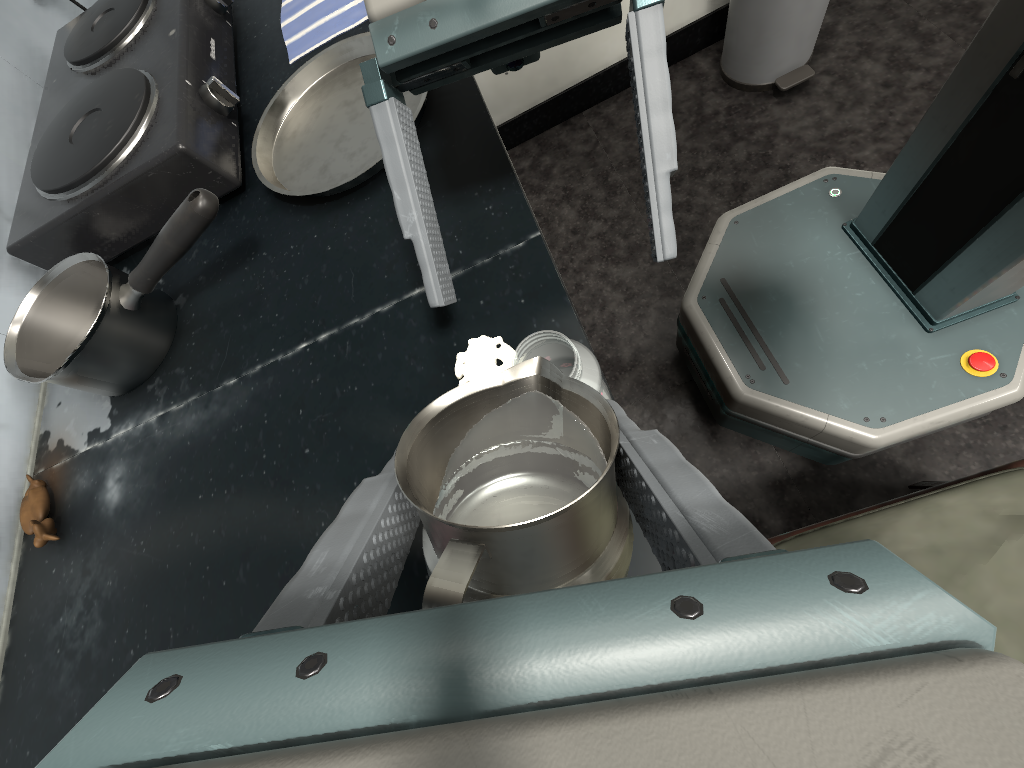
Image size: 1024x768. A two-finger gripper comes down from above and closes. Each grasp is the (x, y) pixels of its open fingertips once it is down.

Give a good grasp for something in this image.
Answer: [[25, 549], [67, 481]]

